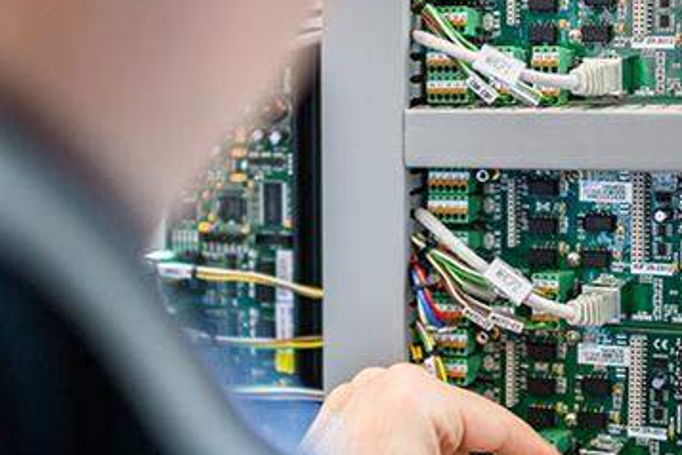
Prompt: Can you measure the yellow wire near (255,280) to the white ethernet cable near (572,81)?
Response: Roughly 168 mm.

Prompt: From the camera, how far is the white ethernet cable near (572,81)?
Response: Roughly 801 mm.

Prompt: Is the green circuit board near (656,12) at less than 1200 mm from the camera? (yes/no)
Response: Yes.

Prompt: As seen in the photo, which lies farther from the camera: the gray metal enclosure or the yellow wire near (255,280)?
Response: The yellow wire.

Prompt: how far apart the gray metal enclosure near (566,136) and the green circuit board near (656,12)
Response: Roughly 76 mm.

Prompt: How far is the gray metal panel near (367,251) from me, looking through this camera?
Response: Roughly 825 mm.

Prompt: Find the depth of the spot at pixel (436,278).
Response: Roughly 838 mm.

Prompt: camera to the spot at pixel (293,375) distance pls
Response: Roughly 906 mm.

